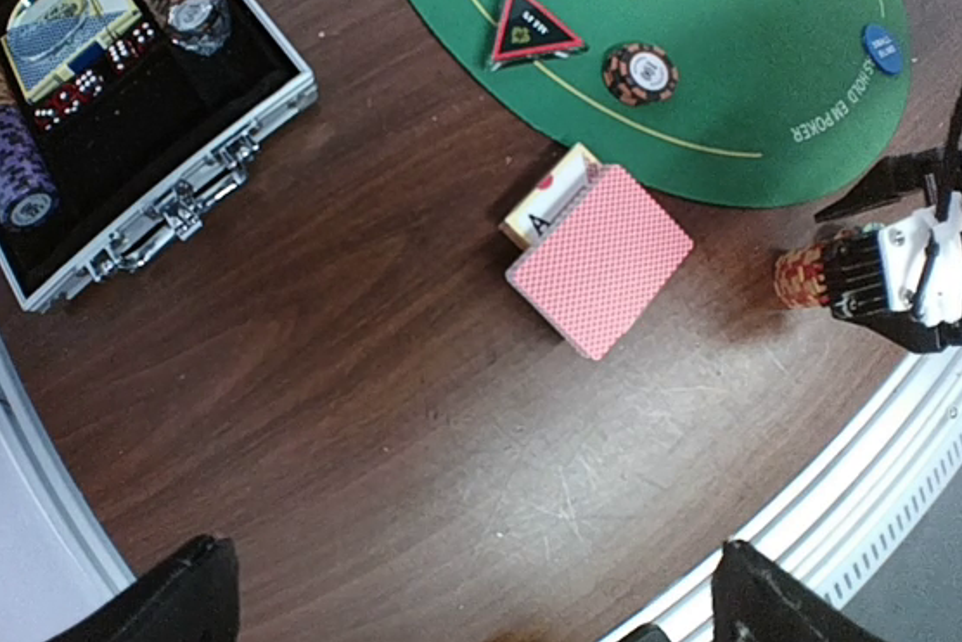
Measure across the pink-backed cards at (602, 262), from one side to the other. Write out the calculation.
Actual span ≈ 6.5 cm
Edge pixels: (557, 225), (650, 302)
Span in pixels = √((650 − 557)² + (302 − 225)²) = 121 px
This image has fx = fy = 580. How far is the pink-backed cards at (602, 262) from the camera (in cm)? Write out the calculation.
Distance from the camera = focal length × actual span ÷ span in pixels = 580 × 6.5 ÷ 121 = 31.2 cm
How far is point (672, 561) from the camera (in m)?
0.32
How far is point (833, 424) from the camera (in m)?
0.35
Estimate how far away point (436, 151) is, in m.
0.33
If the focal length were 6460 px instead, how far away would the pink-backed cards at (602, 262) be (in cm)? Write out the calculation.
Distance from the camera = focal length × actual span ÷ span in pixels = 6460 × 6.5 ÷ 121 = 347.0 cm
